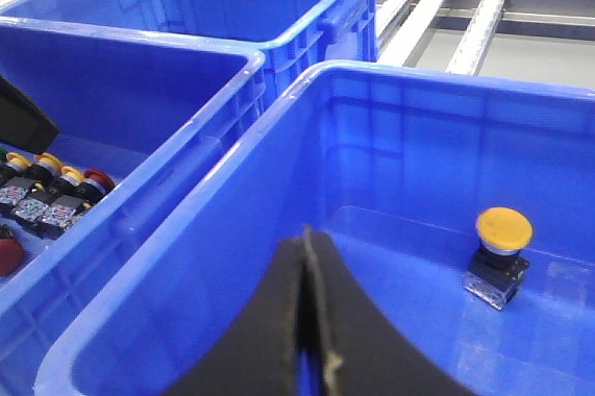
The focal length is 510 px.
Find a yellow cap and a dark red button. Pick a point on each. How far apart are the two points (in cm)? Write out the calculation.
Yellow cap: pixel (502, 226), depth ≈ 35.4 cm
Dark red button: pixel (2, 255), depth ≈ 46.4 cm
Difference across the image ≈ 41.1 cm
Depth difference = 46.4 − 35.4 = 11.0 cm
Distance = √(difference across the image² + depth difference²) = √(41.1² + 11.0²) = 42.5 cm
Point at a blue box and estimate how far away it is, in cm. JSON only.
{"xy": [385, 156], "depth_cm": 42.7}
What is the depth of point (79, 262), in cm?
28.1
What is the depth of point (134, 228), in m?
0.31
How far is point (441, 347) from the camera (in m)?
0.36
